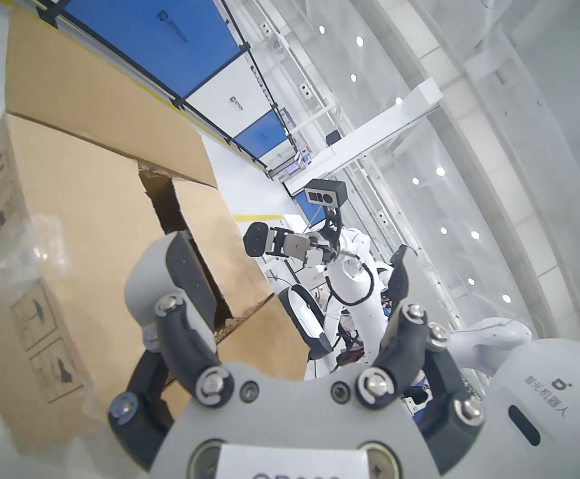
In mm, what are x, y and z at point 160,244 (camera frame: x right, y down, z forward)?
(-60, 2, 94)

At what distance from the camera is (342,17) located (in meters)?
4.811

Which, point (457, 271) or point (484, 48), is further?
point (457, 271)

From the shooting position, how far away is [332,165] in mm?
5461

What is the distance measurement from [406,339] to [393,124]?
221.23 inches

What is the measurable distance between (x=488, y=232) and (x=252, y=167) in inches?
221.53

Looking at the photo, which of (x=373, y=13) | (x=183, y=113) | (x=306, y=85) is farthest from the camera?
(x=306, y=85)

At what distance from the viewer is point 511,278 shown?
4.904 metres

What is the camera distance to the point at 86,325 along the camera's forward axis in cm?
12.8

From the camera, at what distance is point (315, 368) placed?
2.405 meters

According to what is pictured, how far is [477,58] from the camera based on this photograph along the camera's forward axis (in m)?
3.675

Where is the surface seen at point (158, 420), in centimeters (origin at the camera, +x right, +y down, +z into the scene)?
(-4.5, 5.9, 6.6)

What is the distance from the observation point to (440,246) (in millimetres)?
6304

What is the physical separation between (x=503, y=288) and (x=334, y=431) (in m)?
7.405

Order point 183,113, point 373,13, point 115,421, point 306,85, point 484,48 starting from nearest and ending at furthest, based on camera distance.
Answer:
point 115,421
point 183,113
point 484,48
point 373,13
point 306,85

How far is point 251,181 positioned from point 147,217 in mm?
3964

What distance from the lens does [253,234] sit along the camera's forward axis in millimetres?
351

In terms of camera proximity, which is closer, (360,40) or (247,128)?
(247,128)

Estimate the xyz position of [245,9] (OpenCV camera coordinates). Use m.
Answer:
(-1.315, -5.921, 5.169)

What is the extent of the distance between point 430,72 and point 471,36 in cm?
90.3

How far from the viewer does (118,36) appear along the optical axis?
165.6cm

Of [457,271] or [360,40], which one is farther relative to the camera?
[457,271]

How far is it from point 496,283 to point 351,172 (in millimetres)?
4942
